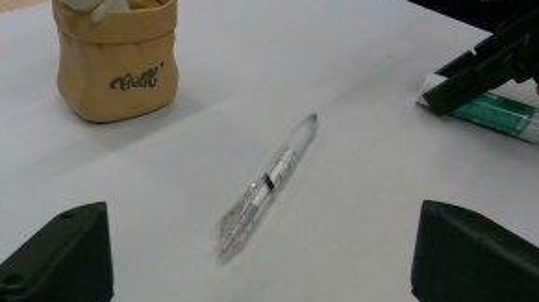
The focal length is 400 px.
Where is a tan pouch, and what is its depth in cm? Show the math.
Pixel: (117, 75)
Endpoints: (60, 47), (173, 47)
Size in pixels = 173 - 60 = 113 px
Real size: about 7.1 cm
Distance from the camera = focal length * real size / size in pixels = 400 * 7.1 / 113 = 25.1 cm
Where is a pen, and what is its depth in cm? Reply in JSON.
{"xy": [241, 217], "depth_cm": 22.9}
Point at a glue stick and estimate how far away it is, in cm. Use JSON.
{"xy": [495, 112], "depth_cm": 31.2}
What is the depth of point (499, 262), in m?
0.07
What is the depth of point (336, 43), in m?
0.41
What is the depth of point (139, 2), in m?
0.28
